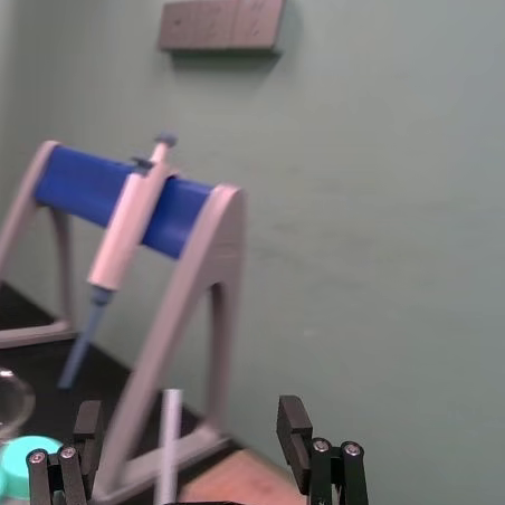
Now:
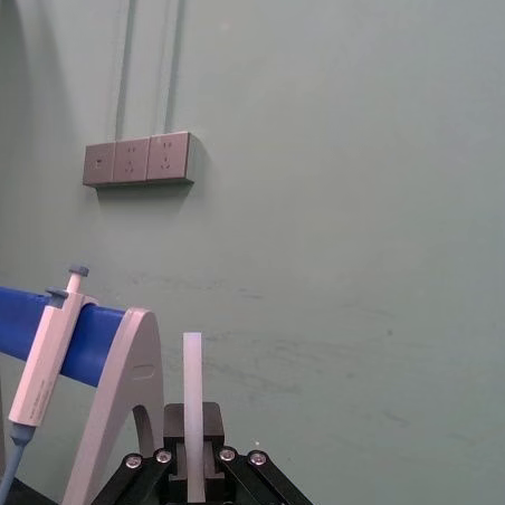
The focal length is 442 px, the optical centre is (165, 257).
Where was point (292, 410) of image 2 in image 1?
[351, 306]
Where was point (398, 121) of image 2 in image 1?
out of view
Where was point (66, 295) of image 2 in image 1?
[152, 164]
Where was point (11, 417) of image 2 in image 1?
[91, 279]
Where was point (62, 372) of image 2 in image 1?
[143, 242]
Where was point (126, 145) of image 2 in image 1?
[210, 5]
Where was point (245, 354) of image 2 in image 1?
[311, 246]
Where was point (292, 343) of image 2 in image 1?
[364, 240]
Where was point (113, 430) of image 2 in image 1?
[192, 303]
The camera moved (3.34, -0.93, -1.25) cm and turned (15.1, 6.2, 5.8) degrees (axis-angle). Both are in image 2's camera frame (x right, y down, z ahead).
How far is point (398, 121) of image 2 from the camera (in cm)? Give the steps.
Match in image 1: out of view, so can't triangulate
Estimated depth: about 62.1 cm
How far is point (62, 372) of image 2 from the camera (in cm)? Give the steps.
Match in image 1: (143, 242)
Lens distortion: small
With the camera's turn undone = (143, 242) rotated by (-15.1, -6.2, -5.8) degrees = (98, 366)
Parallax in x = 98 - 62 = 36 px
Pixels from centre = 98 - 165 = -67 px
Depth = (focal length * move right - pixels from centre * move ahead) / parallax = (442 * 3.34 - (-67) * (-1.25)) / 36 = (1476.28 - 83.75) / 36 = 1392.53 / 36 = 38.7 cm
